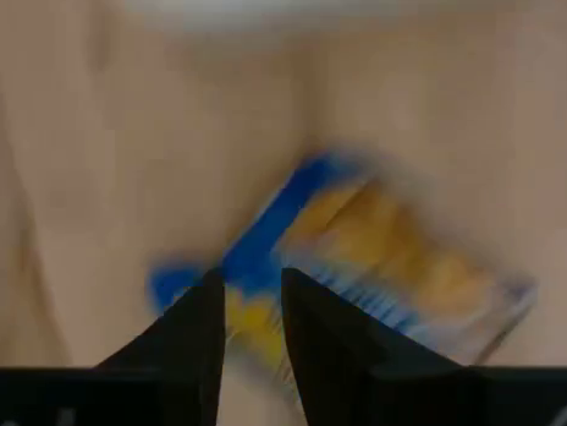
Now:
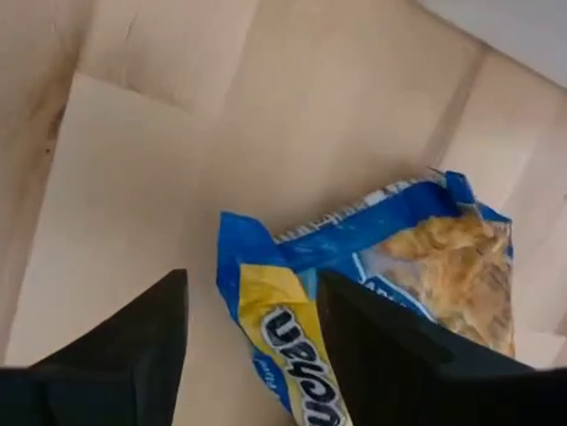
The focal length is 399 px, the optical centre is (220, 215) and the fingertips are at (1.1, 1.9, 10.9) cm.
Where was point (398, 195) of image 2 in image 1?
[286, 188]
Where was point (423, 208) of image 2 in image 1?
[307, 188]
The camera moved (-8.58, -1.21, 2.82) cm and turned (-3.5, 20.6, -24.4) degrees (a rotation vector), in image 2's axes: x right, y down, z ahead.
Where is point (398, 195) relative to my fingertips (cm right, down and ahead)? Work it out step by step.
Match in image 1: (286, 188)
Lens distortion: small
With the camera's turn undone = (286, 188) rotated by (3.5, -20.6, 24.4) degrees = (156, 163)
Shift in x = 156 - 398 = -242 px
Pixels from centre = 156 - 220 = -64 px
Depth = (focal length * move right - pixels from centre * move ahead) / shift = (399 * (-8.58) - (-64) * 2.82) / (-242) = (-3423.42 - (-180.48)) / (-242) = -3242.94 / (-242) = 13.4 cm
Right of the camera = (x - centre x) * depth / focal length = (398 - 220) * 13.4 / 399 = 6.0 cm
Down from the camera = (y - centre y) * depth / focal length = (195 - 215) * 13.4 / 399 = -0.7 cm
From the fingertips = (right, down, depth) - fingertips = (6.0, -0.7, 13.4) - (1.1, 1.9, 10.9) = (4.9, -2.6, 2.5) cm
Between the fingers? no
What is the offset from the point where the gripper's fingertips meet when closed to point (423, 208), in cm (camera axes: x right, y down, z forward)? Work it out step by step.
Match in image 1: (307, 188)
Lens distortion: small
With the camera's turn undone = (307, 188) rotated by (3.5, -20.6, 24.4) degrees = (175, 172)
Shift in x = 175 - 423 = -248 px
Pixels from centre = 175 - 220 = -45 px
Depth = (focal length * move right - pixels from centre * move ahead) / shift = (399 * (-8.58) - (-45) * 2.82) / (-248) = (-3423.42 - (-126.9)) / (-248) = -3296.52 / (-248) = 13.3 cm
Right of the camera = (x - centre x) * depth / focal length = (423 - 220) * 13.3 / 399 = 6.8 cm
Down from the camera = (y - centre y) * depth / focal length = (208 - 215) * 13.3 / 399 = -0.2 cm
From the fingertips = (right, down, depth) - fingertips = (6.8, -0.2, 13.3) - (1.1, 1.9, 10.9) = (5.7, -2.1, 2.4) cm
Between the fingers? no
